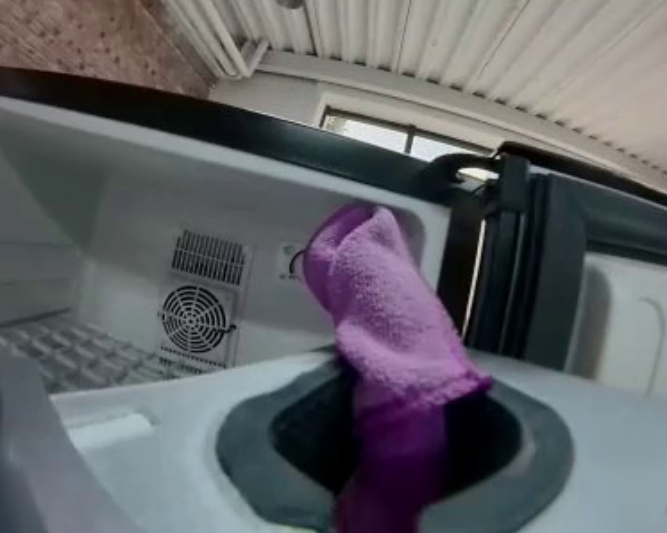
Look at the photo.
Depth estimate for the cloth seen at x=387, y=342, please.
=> 8.7 centimeters
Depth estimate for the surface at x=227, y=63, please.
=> 180.3 centimeters
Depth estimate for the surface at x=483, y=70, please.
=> 151.2 centimeters
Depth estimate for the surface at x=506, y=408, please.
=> 6.1 centimeters
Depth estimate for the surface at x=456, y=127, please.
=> 206.0 centimeters
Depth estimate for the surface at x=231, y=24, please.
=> 171.7 centimeters
